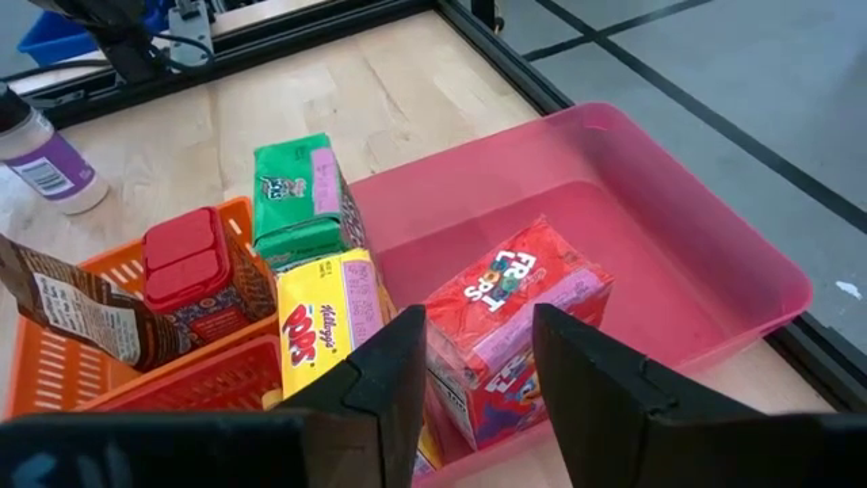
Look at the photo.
**Question:** The pink plastic tray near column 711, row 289 is on the left or the right of the end effector? Answer in a sentence.
**Answer:** Relative to the end effector, the pink plastic tray falls on the right.

**Question:** Which way should I jog the tool to line it up with the green box near column 308, row 228, left or right? Answer in a sentence.
**Answer:** With the gripper as reference, the green box near column 308, row 228 sits to the left.

**Question:** Is the red cereal box near column 534, row 271 at a distance of less than 10 centimeters from the tips of the gripper fingers? Yes or no?
**Answer:** yes

